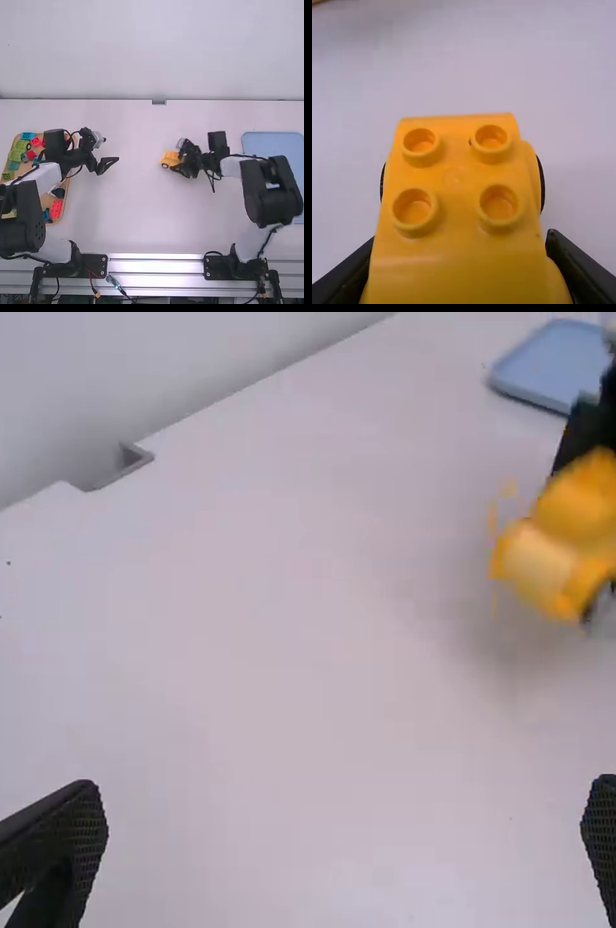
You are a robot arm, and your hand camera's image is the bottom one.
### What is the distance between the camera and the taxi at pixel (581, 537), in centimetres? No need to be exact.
Roughly 22 centimetres from the viewpoint.

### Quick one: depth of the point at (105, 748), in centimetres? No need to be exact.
It's roughly 25 centimetres from the lens.

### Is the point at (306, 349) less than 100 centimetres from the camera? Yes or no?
yes

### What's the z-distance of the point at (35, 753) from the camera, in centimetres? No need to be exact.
It's 25 centimetres away.

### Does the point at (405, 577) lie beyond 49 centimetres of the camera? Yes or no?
no

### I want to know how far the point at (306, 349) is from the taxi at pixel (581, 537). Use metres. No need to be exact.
The distance is about 0.47 metres.

